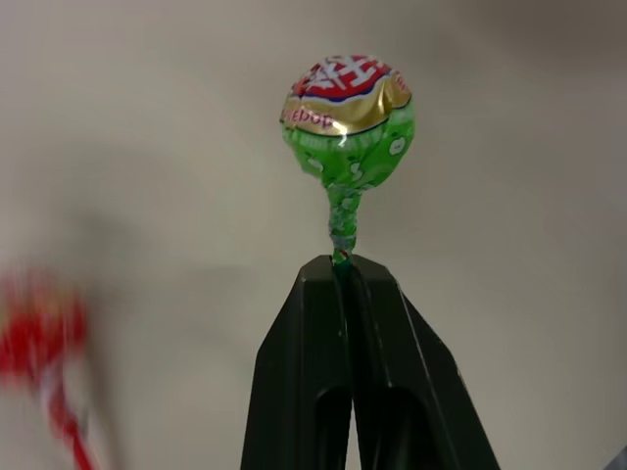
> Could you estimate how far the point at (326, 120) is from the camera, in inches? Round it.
3 in
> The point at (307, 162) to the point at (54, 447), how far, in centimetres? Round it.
14 cm
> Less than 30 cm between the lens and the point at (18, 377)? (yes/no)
Yes
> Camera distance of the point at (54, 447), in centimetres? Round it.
14 cm
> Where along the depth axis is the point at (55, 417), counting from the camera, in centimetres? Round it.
14 cm
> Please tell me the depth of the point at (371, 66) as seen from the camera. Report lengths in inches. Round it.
3 in
